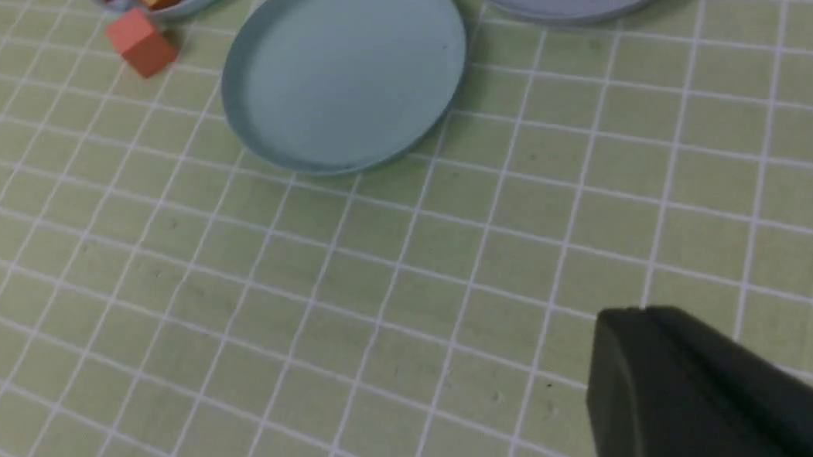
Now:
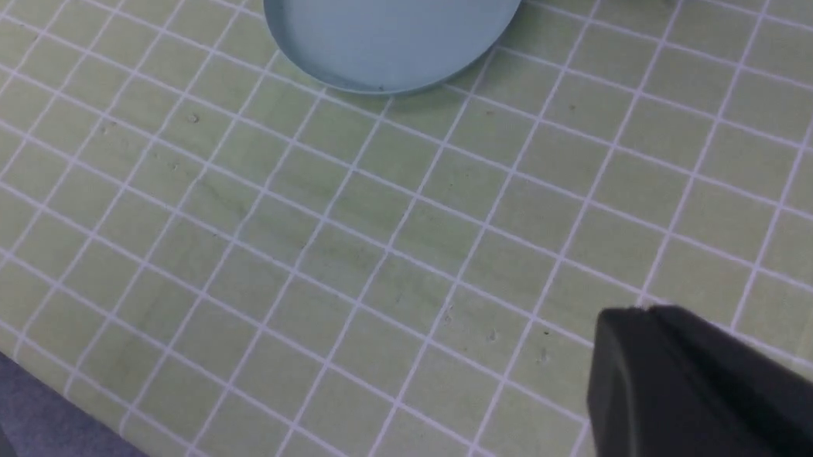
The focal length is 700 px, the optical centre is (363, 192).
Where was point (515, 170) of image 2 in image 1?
[490, 225]
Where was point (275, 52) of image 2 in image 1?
[242, 150]
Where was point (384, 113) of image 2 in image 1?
[354, 190]
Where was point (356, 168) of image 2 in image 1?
[335, 248]
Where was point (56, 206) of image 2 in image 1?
[48, 330]
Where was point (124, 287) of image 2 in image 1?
[121, 404]
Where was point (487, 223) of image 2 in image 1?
[472, 281]
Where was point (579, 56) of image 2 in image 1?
[530, 108]
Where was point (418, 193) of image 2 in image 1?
[399, 263]
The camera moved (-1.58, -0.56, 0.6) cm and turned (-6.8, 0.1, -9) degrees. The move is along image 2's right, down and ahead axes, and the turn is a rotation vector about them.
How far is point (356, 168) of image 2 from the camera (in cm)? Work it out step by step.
Same point in image 1: (335, 248)
Lens distortion: small
Without the rotation = (335, 248) rotated by (6.8, -0.1, 9) degrees = (332, 160)
Parallax in x = 332 - 356 = -24 px
Pixels from centre = 332 - 363 = -31 px
Depth = (focal length * move right - pixels from centre * move ahead) / parallax = (700 * (-1.58) - (-31) * 0.6) / (-24) = (-1106 - (-18.6)) / (-24) = -1087.4 / (-24) = 45.3 cm
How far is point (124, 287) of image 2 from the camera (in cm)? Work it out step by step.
Same point in image 1: (121, 404)
Lens distortion: small
Without the rotation = (121, 404) rotated by (6.8, -0.1, 9) degrees = (103, 277)
Parallax in x = 103 - 124 = -21 px
Pixels from centre = 103 - 363 = -260 px
Depth = (focal length * move right - pixels from centre * move ahead) / parallax = (700 * (-1.58) - (-260) * 0.6) / (-21) = (-1106 - (-156)) / (-21) = -950 / (-21) = 45.2 cm
